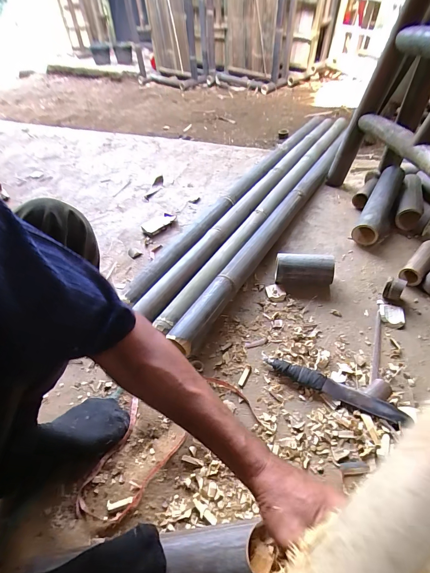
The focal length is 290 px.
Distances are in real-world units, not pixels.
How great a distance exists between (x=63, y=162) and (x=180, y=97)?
4.505 ft

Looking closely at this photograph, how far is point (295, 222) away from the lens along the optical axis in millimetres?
927

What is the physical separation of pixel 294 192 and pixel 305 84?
6.202ft

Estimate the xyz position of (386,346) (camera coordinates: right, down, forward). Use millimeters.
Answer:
(373, 130, 621)

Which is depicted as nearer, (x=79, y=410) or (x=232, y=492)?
(x=232, y=492)

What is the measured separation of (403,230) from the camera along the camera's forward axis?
867mm

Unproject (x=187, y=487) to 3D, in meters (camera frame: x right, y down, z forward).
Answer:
(-0.046, 0.330, 0.469)

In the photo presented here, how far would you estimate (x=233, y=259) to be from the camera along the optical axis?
2.388ft

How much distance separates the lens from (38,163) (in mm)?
1333

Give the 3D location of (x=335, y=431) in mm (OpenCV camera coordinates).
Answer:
(218, 263, 517)

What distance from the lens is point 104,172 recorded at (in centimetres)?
125.8

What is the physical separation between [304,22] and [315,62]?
10.69 inches

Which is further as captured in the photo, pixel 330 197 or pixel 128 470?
pixel 330 197

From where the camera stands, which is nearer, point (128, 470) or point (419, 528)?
point (419, 528)

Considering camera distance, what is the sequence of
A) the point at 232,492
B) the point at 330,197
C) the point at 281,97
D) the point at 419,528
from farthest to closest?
the point at 281,97 > the point at 330,197 > the point at 232,492 > the point at 419,528

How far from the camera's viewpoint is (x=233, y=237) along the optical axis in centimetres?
81.8

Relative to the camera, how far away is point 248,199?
3.093ft

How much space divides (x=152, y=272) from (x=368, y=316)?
1.753 ft

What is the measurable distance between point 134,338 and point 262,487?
0.204m

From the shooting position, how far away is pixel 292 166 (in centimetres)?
113.4

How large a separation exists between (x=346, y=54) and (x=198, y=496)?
2842 mm

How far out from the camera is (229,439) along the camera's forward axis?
12.16 inches

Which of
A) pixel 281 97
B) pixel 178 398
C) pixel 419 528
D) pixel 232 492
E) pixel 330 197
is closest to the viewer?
pixel 419 528
